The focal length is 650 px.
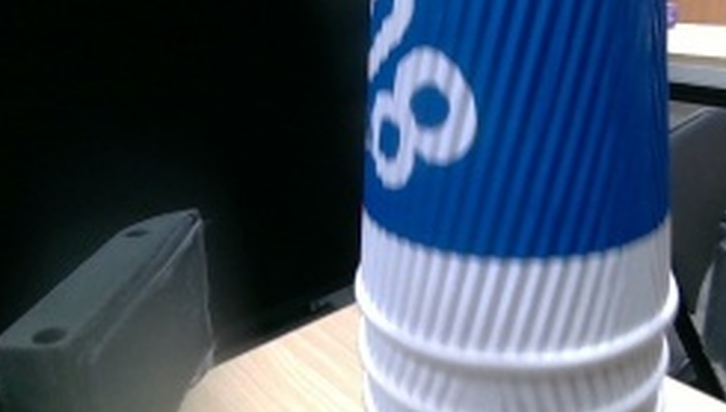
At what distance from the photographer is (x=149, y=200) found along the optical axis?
4.344 feet

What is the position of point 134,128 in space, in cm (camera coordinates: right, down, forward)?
(-43.9, -14.9, 126.9)

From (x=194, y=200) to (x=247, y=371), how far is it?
2.692 ft

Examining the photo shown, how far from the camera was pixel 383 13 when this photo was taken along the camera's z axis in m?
0.13

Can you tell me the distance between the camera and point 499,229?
12.5 cm

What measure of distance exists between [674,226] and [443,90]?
74.8cm

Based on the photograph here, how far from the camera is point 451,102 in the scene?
4.87 inches

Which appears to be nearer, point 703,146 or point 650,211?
point 650,211

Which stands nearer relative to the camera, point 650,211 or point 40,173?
point 650,211

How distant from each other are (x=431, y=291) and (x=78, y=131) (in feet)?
3.97

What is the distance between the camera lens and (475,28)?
11.8cm

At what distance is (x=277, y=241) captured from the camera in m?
1.54

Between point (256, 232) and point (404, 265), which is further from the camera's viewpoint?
point (256, 232)

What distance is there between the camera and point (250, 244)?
4.903 ft

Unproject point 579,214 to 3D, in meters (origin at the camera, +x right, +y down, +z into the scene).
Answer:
(0.042, 0.002, 0.123)

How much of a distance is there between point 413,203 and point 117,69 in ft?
3.97

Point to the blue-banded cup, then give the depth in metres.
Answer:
(514, 117), 0.119 metres

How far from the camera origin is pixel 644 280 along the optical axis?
13.2cm
